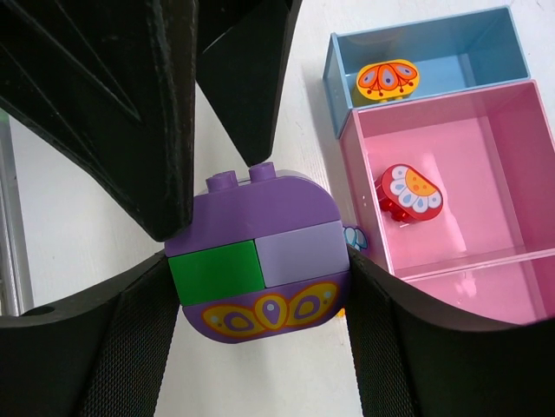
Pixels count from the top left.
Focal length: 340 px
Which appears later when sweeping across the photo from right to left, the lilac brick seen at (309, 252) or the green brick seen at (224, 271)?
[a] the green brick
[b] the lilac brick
a
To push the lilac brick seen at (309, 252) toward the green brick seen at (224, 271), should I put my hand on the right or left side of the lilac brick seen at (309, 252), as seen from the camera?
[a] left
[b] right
b
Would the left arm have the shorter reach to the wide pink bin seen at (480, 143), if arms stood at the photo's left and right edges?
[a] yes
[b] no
b
